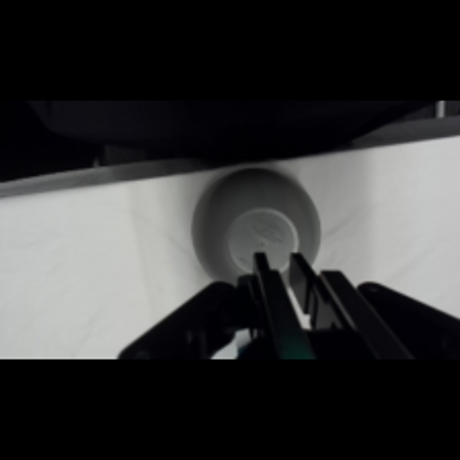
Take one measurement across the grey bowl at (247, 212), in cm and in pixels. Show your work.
Actual size ≈ 15.2 cm
Edges: (194, 235), (315, 211)
Size in pixels = √((315 - 194)² + (235 - 211)²) = 123 px
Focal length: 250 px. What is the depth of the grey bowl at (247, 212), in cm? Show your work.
Depth = focal length · actual size / size in pixels = 250 · 15.2 / 123 = 30.9 cm
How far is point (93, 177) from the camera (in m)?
0.35
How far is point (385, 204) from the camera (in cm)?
33.7
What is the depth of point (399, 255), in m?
0.35
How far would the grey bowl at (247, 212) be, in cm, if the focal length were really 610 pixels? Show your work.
Depth = focal length · actual size / size in pixels = 610 · 15.2 / 123 = 75.4 cm
